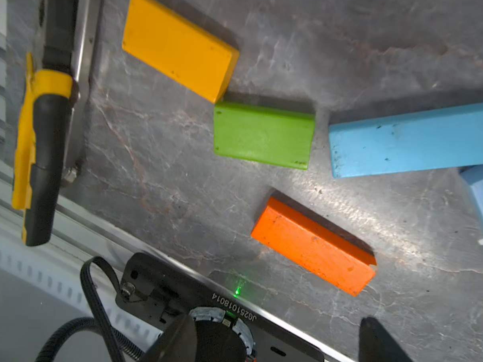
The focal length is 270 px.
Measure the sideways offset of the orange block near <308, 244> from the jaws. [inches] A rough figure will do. 1 in right
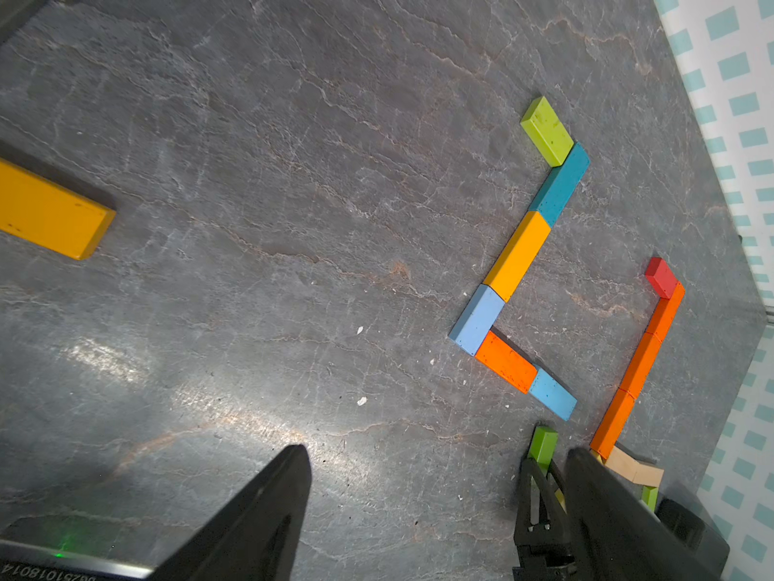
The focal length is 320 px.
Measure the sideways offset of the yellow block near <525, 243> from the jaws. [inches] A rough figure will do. 4 in right
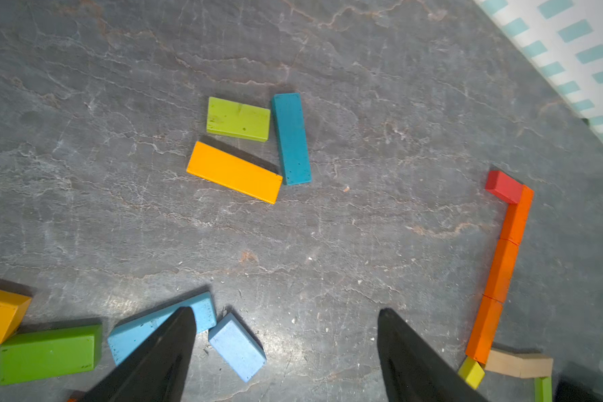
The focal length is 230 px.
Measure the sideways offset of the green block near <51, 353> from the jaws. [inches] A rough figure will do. 7 in left
